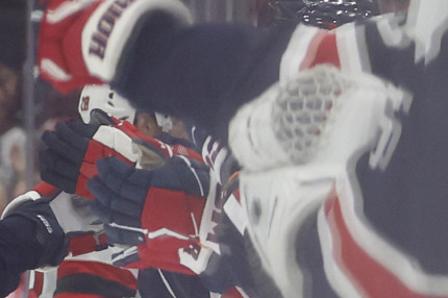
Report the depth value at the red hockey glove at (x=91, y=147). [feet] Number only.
14.3
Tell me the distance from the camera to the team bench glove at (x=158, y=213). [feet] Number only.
13.8
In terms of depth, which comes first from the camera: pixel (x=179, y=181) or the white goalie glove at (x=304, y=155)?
white goalie glove at (x=304, y=155)
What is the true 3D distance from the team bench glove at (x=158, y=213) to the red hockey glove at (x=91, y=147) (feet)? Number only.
0.8
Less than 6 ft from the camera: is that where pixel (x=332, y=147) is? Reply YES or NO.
NO
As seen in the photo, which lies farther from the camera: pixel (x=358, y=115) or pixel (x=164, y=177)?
pixel (x=164, y=177)
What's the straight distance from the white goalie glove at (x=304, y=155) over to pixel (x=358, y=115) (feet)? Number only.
0.4
